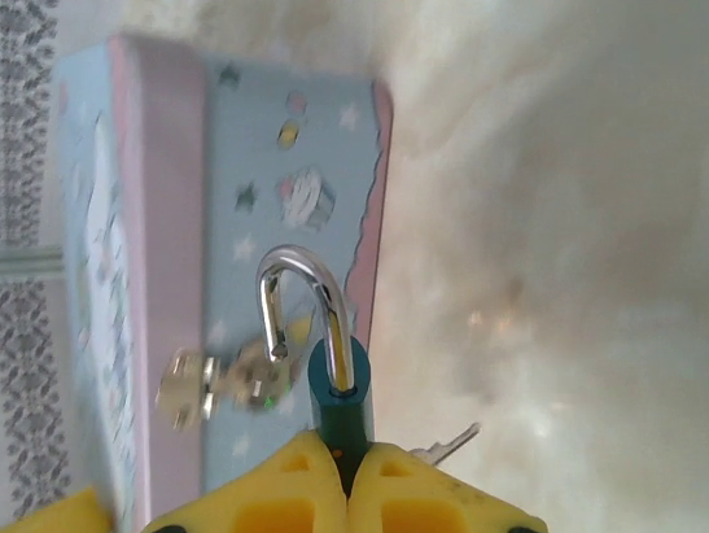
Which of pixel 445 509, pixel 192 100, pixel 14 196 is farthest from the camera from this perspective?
pixel 14 196

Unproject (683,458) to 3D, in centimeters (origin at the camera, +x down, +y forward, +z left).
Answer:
(3.6, 9.6, -6.2)

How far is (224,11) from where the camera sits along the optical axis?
245 mm

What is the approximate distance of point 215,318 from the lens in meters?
0.135

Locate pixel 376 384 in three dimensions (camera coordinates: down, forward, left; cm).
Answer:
(4.0, 17.1, -0.7)

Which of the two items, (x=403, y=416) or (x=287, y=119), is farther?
(x=403, y=416)

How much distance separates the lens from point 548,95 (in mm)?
113

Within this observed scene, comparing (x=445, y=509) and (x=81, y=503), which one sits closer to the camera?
(x=445, y=509)

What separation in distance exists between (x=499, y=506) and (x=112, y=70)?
0.125 meters

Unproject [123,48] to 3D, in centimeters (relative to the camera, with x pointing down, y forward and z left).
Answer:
(-4.9, 11.5, 5.2)

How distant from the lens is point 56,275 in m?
0.797

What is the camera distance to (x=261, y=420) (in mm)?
151

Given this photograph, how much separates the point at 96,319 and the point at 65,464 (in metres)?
0.682

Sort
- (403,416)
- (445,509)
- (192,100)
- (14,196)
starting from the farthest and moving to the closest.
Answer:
(14,196) → (403,416) → (192,100) → (445,509)

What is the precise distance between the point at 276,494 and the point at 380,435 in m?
0.105

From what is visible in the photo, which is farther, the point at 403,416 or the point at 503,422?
the point at 403,416

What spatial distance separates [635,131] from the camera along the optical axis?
0.099 m

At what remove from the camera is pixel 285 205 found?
5.52 inches

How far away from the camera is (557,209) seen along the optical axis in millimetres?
113

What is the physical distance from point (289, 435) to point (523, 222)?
0.312 ft

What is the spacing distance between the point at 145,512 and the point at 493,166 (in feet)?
0.432

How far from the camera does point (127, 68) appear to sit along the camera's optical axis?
0.374 ft
